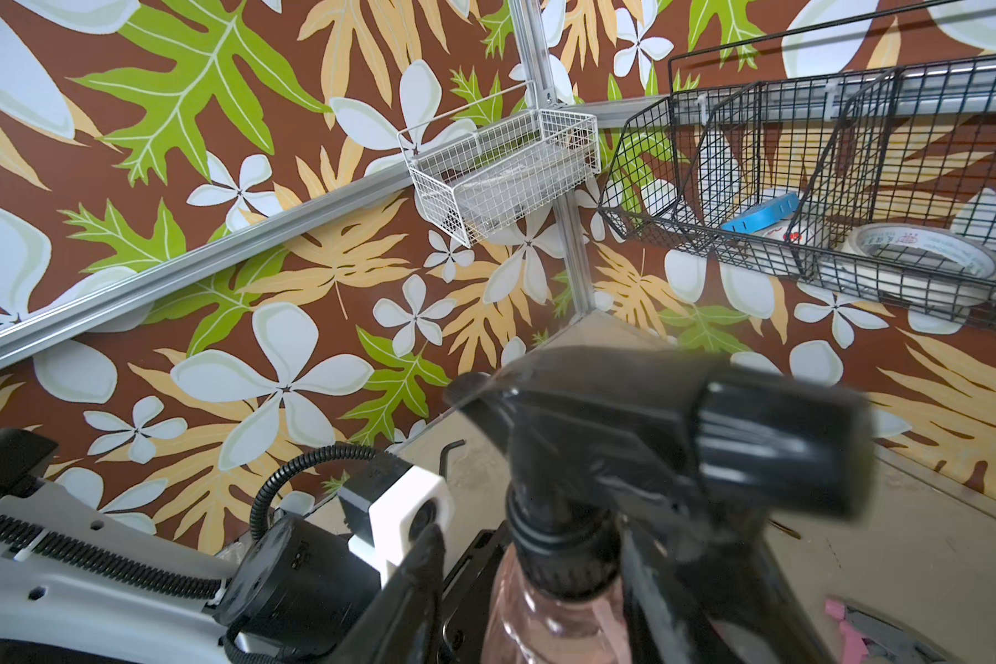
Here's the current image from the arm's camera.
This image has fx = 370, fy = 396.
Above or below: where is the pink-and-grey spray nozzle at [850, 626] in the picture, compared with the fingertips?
below
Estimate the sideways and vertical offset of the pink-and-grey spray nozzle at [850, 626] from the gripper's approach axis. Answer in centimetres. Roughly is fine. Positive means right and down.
[+30, +30]
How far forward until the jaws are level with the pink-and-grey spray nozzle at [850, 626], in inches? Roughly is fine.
5
